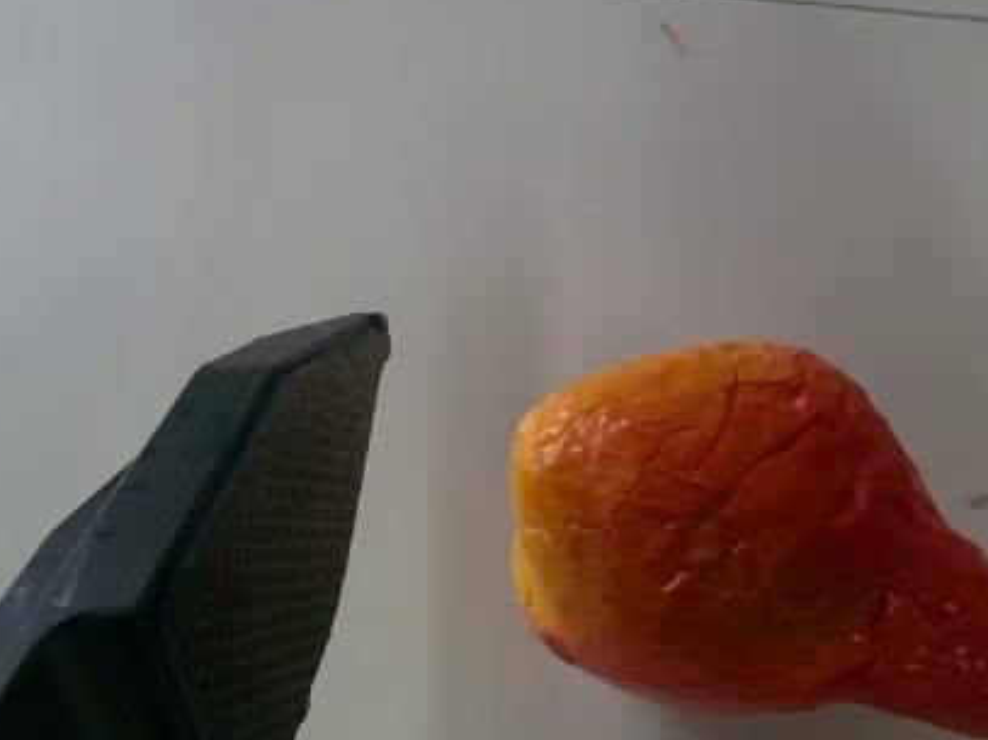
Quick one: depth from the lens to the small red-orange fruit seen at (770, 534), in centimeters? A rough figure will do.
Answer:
11
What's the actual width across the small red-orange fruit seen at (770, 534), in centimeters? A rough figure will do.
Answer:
6
